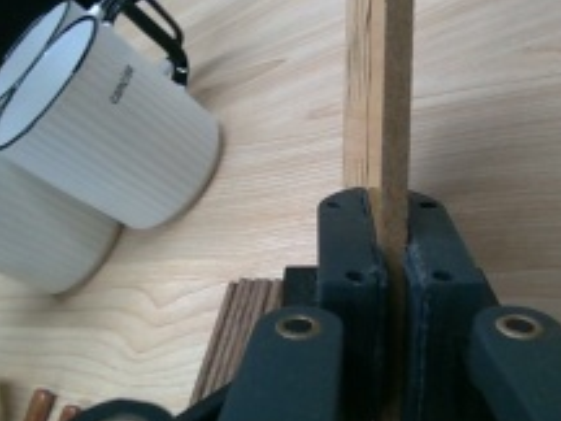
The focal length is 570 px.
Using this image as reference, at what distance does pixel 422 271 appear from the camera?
7.9cm

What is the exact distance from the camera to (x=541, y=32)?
220 millimetres

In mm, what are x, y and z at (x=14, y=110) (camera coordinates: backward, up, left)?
(-331, 57, 150)

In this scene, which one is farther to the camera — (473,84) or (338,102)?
(338,102)

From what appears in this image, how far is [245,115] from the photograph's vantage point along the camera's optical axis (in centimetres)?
34.3

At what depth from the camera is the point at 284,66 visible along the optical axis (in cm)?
34.3

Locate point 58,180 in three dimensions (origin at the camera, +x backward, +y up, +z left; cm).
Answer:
(-30.7, 1.6, 11.6)

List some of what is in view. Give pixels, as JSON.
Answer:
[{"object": "coaster", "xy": [377, 55]}]

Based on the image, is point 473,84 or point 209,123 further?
point 209,123

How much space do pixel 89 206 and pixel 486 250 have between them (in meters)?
0.249

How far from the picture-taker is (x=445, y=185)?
8.48 inches

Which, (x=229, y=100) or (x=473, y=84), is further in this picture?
(x=229, y=100)

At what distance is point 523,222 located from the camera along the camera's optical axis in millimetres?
186

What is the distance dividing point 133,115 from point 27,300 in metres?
0.196

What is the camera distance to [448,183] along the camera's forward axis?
215 mm

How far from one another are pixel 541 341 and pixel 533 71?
178 mm

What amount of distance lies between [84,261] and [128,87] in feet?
0.406

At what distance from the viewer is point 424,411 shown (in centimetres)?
8.0
